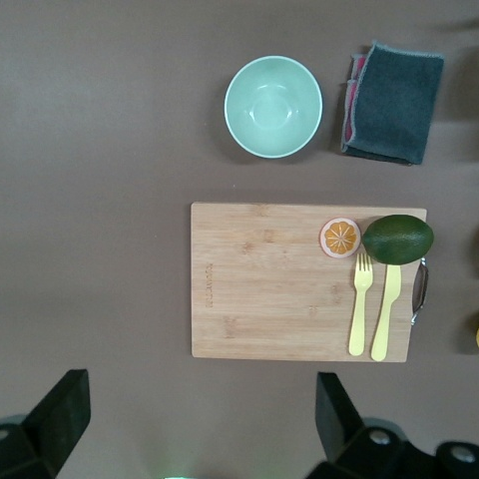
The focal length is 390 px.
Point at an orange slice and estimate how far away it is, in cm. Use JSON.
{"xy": [341, 234], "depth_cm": 54.0}
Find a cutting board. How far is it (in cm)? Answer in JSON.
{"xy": [272, 298], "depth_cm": 56.9}
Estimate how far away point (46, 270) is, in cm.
58.1
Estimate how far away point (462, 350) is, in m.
0.591
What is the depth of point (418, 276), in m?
0.563
